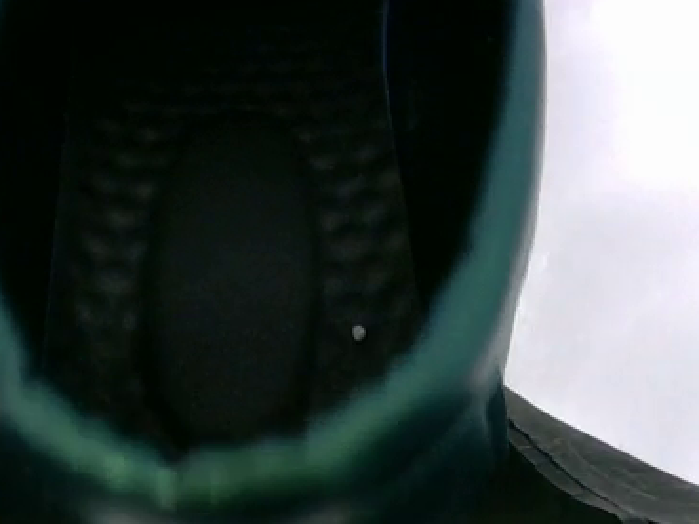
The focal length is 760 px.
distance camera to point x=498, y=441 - 10 centimeters
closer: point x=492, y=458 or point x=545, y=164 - point x=492, y=458
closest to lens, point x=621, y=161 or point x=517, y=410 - point x=517, y=410
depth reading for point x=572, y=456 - 9 centimeters
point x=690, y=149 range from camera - 22 centimeters
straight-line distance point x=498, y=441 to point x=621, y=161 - 14 centimeters
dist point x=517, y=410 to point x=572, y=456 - 2 centimeters
